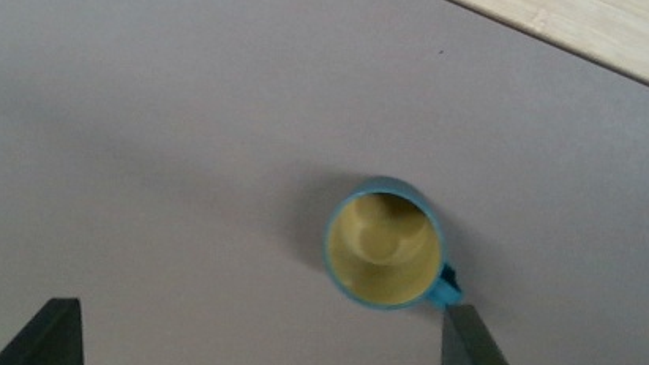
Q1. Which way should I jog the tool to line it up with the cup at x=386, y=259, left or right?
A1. Confirmed: right.

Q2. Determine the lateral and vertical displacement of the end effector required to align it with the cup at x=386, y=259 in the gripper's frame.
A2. It's 7.7 centimetres to the right and 9.1 centimetres down.

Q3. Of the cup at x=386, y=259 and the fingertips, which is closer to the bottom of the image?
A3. The fingertips are nearer the bottom of the image than the cup at x=386, y=259.

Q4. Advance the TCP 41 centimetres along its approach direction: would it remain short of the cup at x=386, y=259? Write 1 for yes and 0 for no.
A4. 0

